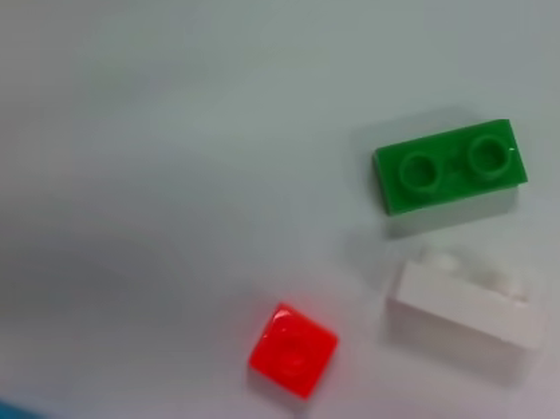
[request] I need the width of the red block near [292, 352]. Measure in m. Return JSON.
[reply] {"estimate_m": 0.016}
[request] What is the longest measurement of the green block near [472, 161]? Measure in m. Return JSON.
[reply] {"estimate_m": 0.032}
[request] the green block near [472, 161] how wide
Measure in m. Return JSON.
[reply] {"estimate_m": 0.015}
